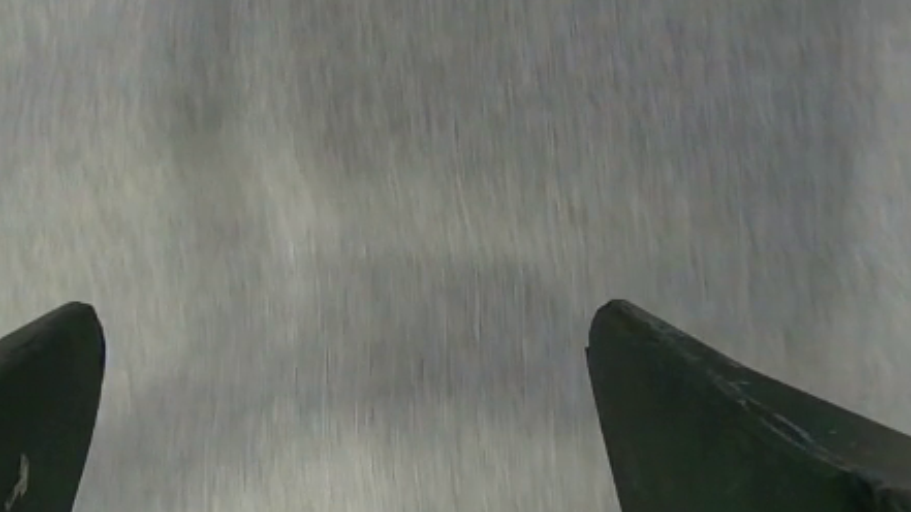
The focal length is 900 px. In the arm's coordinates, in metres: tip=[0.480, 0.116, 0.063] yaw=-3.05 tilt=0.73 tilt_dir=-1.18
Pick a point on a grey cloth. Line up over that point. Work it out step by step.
Grey cloth: pixel (343, 36)
Spot straight below the gripper: (413, 249)
Error right in the image ≈ -0.016 m
Error up in the image ≈ 0.048 m
Image right, in the arm's axes = (cos(yaw), sin(yaw)) = (cos(-3.05), sin(-3.05)) = (-0.996, -0.091)
Image up, in the arm's axes = (-sin(yaw), cos(yaw)) = (0.091, -0.996)
Move = error right × image right + error up × image up = -0.016 × (-0.996, -0.091) + 0.048 × (0.091, -0.996) = (0.020, -0.046) m
Goal = tip + move = (0.480, 0.116) + (0.020, -0.046) = (0.500, 0.070) m
Distance to move = √(0.020² + (-0.046)²) = 0.050 m
Lined up before the move (within 0.02 m)? 0.050 ≥ 0.02, so no
